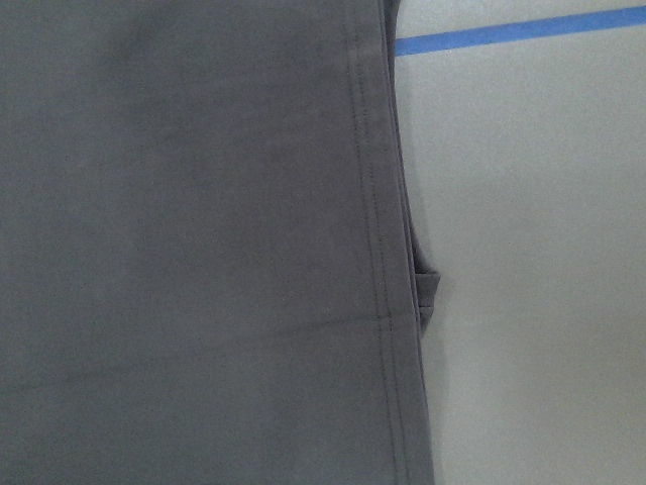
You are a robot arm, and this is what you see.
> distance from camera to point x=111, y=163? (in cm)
around 29.1 centimetres
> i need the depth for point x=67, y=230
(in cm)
around 29.4 centimetres
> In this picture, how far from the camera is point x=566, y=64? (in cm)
around 25.6 centimetres
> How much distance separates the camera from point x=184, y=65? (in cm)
around 28.5 centimetres
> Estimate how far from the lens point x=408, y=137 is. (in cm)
around 26.8 centimetres
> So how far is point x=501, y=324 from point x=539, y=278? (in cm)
around 3.3 centimetres
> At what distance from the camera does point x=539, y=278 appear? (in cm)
around 25.5 centimetres
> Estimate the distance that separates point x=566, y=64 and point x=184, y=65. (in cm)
around 22.1 centimetres
